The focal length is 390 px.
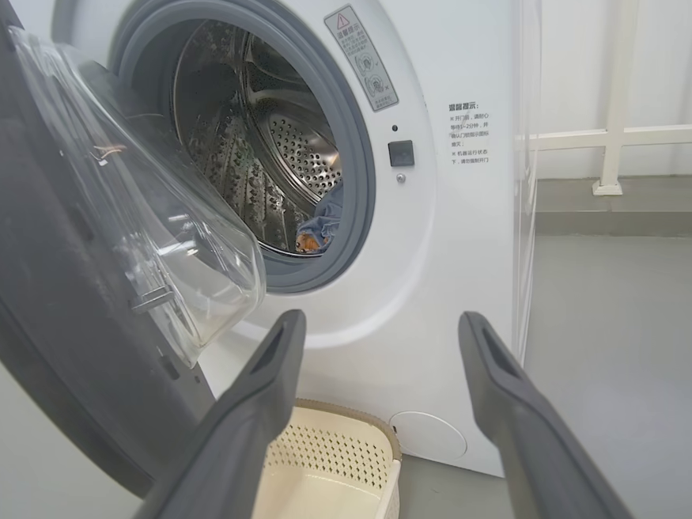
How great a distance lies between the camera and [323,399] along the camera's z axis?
574 millimetres

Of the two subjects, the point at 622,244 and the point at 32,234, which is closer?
the point at 32,234

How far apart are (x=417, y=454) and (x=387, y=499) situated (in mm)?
191

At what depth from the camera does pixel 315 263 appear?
473mm

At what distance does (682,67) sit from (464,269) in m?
1.092

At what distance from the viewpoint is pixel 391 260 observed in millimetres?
423

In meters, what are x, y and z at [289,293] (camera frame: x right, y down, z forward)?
(-0.076, 0.047, 0.523)

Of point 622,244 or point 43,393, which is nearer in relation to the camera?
point 43,393

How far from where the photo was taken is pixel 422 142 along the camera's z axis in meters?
0.344

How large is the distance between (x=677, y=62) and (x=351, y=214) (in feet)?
3.671

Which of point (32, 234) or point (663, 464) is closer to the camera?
point (32, 234)

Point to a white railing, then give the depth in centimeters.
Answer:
[656,133], 101.4 centimeters

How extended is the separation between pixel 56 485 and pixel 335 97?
0.823 meters

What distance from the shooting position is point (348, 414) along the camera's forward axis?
52.0cm

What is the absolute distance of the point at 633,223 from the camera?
3.314ft

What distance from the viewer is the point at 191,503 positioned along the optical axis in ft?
0.185

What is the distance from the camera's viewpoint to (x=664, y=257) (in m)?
0.918

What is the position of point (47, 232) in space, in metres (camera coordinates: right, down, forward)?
(-0.115, -0.010, 0.155)
